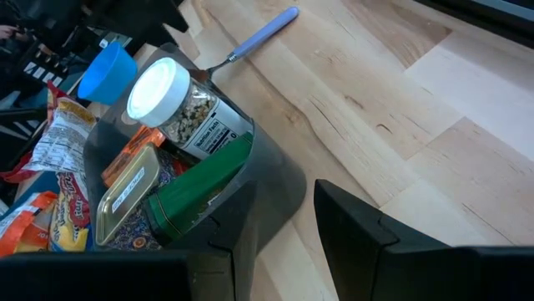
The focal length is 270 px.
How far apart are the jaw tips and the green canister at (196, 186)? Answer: 0.069 m.
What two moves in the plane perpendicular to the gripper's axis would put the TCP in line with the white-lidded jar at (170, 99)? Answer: Left 0.067 m; up 0.027 m.
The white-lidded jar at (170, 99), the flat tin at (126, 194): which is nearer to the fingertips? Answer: The white-lidded jar.
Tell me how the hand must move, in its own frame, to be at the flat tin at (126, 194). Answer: Left 0.106 m; down 0.037 m; forward 0.065 m.
